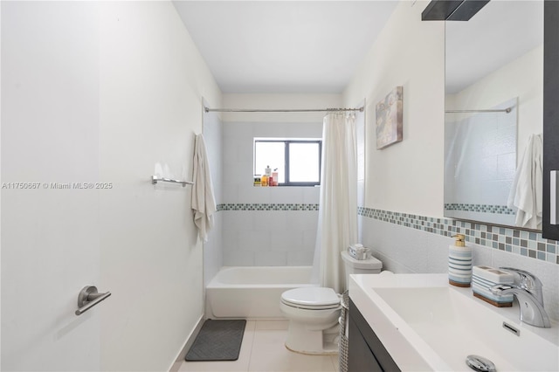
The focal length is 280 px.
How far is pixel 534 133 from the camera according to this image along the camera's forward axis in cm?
88

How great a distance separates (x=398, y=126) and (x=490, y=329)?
1.27 metres

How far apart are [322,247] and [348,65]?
1.75 m

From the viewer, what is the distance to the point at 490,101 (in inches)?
43.1

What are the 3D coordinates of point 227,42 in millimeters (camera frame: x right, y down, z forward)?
(-427, -1181, 2330)

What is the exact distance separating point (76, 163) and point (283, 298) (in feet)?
6.07

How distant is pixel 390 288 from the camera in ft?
3.60

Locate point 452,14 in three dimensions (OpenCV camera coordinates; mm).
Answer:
(785, -777, 1283)

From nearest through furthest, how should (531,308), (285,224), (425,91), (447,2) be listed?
(531,308), (447,2), (425,91), (285,224)

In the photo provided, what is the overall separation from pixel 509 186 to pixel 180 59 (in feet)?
6.69

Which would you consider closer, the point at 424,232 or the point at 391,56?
the point at 424,232

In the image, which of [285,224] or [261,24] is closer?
[261,24]

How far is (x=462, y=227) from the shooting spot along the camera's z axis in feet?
4.09

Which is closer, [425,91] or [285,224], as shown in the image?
[425,91]

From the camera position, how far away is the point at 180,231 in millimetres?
2023

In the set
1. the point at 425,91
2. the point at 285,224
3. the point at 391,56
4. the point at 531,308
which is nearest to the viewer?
the point at 531,308

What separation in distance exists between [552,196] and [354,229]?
1.91m

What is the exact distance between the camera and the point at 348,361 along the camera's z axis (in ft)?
4.27

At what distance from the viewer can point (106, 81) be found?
1.15 metres

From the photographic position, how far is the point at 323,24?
2.08 metres

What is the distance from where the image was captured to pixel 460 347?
0.89m

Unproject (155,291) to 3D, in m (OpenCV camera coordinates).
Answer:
(-0.71, 0.61, 1.64)

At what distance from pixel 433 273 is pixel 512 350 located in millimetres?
604
